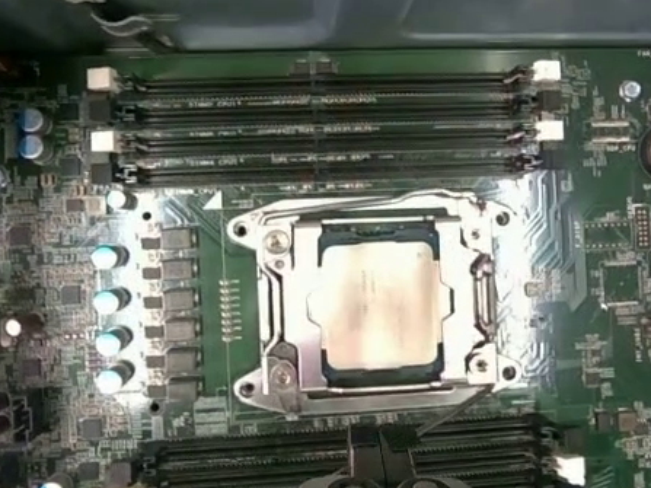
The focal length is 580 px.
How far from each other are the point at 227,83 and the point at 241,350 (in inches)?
3.65

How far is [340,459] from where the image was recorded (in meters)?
0.204

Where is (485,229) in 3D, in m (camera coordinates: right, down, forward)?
(0.057, -0.005, 0.204)

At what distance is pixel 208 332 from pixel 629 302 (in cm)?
15.5

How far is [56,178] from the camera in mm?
200

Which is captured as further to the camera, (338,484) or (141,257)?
(141,257)

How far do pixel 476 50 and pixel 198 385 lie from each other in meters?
0.154

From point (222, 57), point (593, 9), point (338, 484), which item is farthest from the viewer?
point (222, 57)

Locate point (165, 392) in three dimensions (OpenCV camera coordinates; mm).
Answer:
(-55, 51, 201)

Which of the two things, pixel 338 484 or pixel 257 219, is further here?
pixel 257 219

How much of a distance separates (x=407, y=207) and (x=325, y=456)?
0.092m

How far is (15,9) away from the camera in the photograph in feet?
0.540

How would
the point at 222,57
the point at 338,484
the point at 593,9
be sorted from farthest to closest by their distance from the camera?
the point at 222,57
the point at 593,9
the point at 338,484

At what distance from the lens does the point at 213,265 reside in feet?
0.666

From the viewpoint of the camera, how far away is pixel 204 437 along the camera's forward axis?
20.2cm

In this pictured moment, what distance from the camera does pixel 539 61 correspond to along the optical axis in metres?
0.192

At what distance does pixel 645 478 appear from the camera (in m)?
0.214

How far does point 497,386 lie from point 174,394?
0.113 m

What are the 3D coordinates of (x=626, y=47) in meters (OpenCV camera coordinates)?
(0.115, -0.075, 0.213)

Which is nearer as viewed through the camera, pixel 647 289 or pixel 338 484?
pixel 338 484

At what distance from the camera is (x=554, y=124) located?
19.2cm

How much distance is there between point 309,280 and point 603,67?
136 mm

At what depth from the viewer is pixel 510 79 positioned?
0.670ft
